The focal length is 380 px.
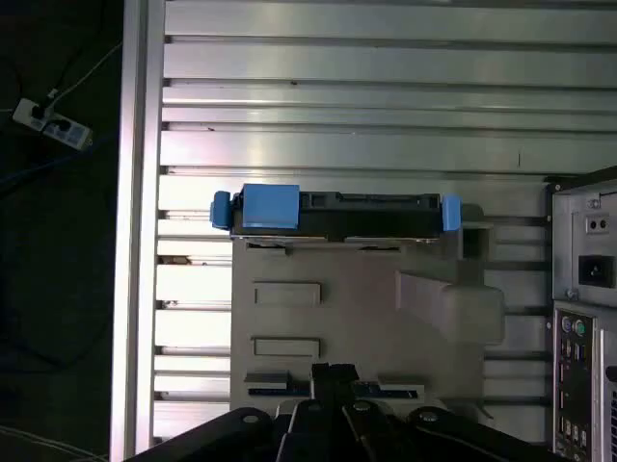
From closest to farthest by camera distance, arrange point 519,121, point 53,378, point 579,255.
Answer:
1. point 579,255
2. point 519,121
3. point 53,378

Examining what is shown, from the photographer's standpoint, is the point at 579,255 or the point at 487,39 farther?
the point at 487,39

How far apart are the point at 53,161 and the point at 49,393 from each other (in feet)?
2.32

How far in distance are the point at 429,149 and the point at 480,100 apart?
65 mm

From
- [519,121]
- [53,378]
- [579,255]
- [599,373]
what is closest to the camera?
[599,373]

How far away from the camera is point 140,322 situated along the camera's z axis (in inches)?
13.16

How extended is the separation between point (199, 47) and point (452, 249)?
0.931 ft

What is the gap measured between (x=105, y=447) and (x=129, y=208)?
114.0 centimetres

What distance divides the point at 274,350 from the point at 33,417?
4.056 feet

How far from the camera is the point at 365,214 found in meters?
0.18

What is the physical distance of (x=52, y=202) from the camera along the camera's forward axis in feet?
3.80

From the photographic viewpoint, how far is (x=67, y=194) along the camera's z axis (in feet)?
3.81

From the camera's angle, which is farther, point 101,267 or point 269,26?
point 101,267

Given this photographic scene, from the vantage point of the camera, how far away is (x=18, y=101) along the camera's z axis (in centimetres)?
116.6

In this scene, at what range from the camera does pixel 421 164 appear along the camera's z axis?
340 mm

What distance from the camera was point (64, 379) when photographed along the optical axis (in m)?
1.15

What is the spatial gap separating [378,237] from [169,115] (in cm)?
24.9

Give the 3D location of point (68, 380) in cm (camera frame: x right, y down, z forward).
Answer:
(-72.1, 44.3, 115.0)

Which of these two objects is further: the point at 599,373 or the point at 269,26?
the point at 269,26

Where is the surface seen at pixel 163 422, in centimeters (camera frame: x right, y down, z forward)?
(-12.4, 16.3, 33.1)

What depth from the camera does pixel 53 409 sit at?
114.6cm

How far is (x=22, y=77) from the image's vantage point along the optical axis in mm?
1169

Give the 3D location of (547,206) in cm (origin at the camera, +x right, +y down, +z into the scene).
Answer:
(21.4, -2.6, 33.6)
